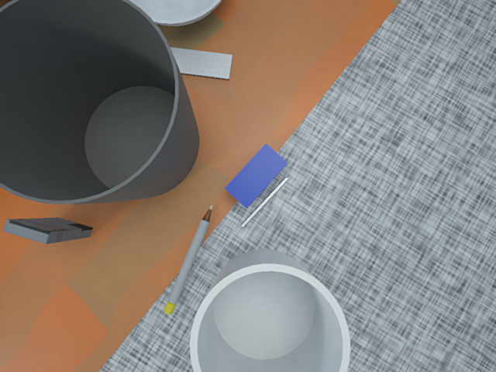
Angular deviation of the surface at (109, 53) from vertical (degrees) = 4
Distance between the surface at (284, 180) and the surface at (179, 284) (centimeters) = 14
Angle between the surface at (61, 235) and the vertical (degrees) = 0
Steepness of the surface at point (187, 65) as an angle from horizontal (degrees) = 0
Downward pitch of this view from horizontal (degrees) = 85
